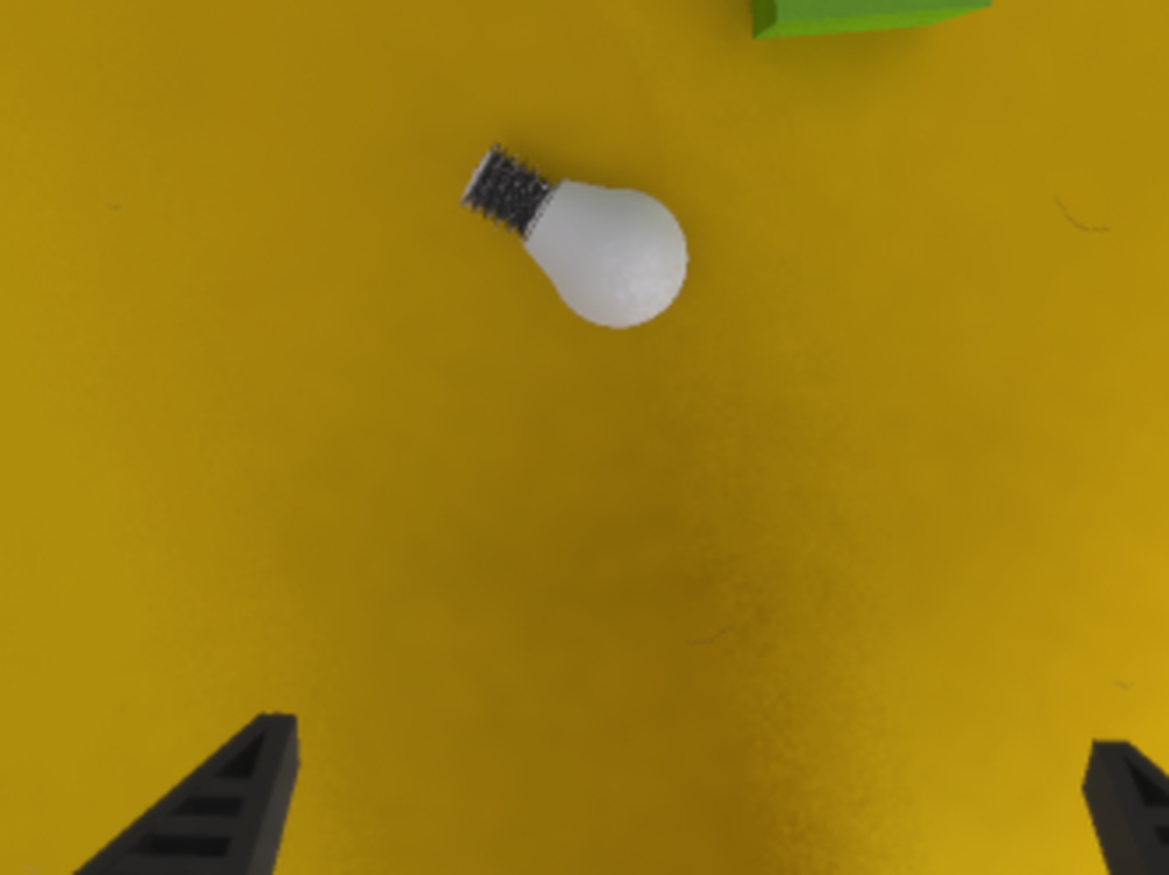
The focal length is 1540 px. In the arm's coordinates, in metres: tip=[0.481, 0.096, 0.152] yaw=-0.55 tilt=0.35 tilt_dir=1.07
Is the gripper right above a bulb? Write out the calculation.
Bulb: pixel (586, 239)
Spot straight below the gripper: (673, 485)
Gap right in the image: about -0.015 m
Gap up in the image: about 0.041 m
Image right, in the arm's axes = (cos(yaw), sin(yaw)) = (cos(-0.55), sin(-0.55)) = (0.853, -0.523)
Image up, in the arm's axes = (-sin(yaw), cos(yaw)) = (0.523, 0.853)
Move = gap right * image right + gap up * image up = -0.015 * (0.853, -0.523) + 0.041 * (0.523, 0.853) = (0.009, 0.043) m
New position = tip + move = (0.481, 0.096) + (0.009, 0.043) = (0.490, 0.139) m
Length of the move = sqrt(0.009^2 + 0.043^2) = 0.044 m
Lined up (within 0.02 m)? 0.044 >= 0.02, so no
